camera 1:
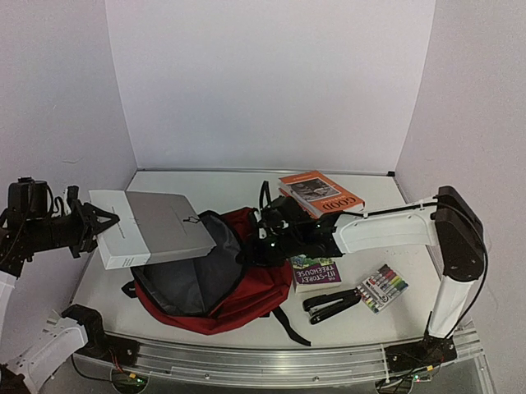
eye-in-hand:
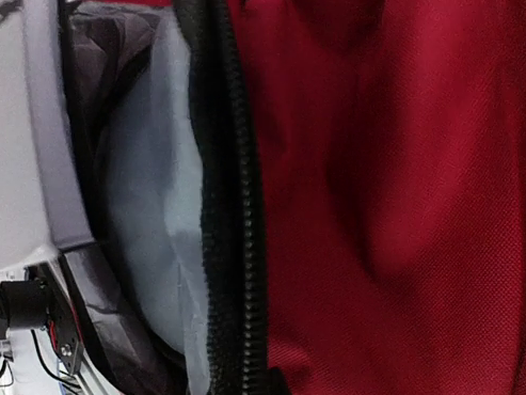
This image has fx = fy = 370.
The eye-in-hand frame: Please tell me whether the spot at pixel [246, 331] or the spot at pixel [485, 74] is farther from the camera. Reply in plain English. Farther: the spot at pixel [485, 74]
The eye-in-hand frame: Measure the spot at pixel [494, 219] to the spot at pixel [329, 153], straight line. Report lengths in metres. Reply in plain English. 0.071 m or so.
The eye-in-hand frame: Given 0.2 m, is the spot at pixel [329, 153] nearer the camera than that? yes
